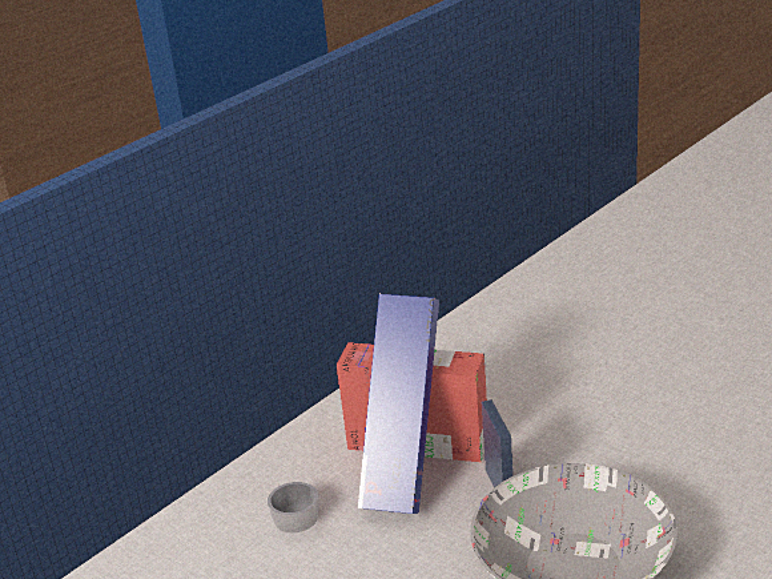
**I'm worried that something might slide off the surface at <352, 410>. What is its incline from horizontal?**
90°.

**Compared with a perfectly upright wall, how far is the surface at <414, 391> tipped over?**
39°.

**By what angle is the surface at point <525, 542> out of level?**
34°.

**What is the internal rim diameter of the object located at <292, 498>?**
3.5 cm.

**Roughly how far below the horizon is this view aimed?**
31°.

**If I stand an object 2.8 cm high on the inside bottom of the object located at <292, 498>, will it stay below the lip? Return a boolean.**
False

